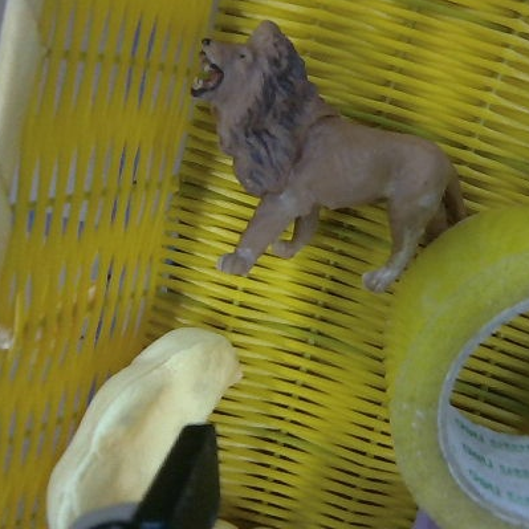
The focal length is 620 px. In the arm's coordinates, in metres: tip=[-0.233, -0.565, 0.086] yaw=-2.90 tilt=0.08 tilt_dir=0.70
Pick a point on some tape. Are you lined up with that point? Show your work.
Tape: pixel (516, 260)
Where the gripper would land: (401, 391)
Error right in the image: about 0.034 m
Error up in the image: about 0.039 m
Image right, in the arm's axes = (cos(yaw), sin(yaw)) = (cos(-2.90), sin(-2.90)) = (-0.971, -0.239)
Image up, in the arm's axes = (-sin(yaw), cos(yaw)) = (0.239, -0.971)
Move = error right * image right + error up * image up = 0.034 * (-0.971, -0.239) + 0.039 * (0.239, -0.971) = (-0.024, -0.046) m
New position = tip + move = (-0.233, -0.565) + (-0.024, -0.046) = (-0.257, -0.611) m
Distance to move = sqrt((-0.024)^2 + (-0.046)^2) = 0.052 m
Lined up (within 0.02 m)? 0.052 >= 0.02, so no
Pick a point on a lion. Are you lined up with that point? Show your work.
Lion: pixel (301, 157)
Where the gripper would land: (401, 391)
Error right in the image: about -0.032 m
Error up in the image: about 0.070 m
Image right, in the arm's axes = (cos(yaw), sin(yaw)) = (cos(-2.90), sin(-2.90)) = (-0.971, -0.239)
Image up, in the arm's axes = (-sin(yaw), cos(yaw)) = (0.239, -0.971)
Move = error right * image right + error up * image up = -0.032 * (-0.971, -0.239) + 0.070 * (0.239, -0.971) = (0.048, -0.060) m
New position = tip + move = (-0.233, -0.565) + (0.048, -0.060) = (-0.185, -0.625) m
Distance to move = sqrt(0.048^2 + (-0.060)^2) = 0.077 m
Lined up (within 0.02 m)? 0.077 >= 0.02, so no
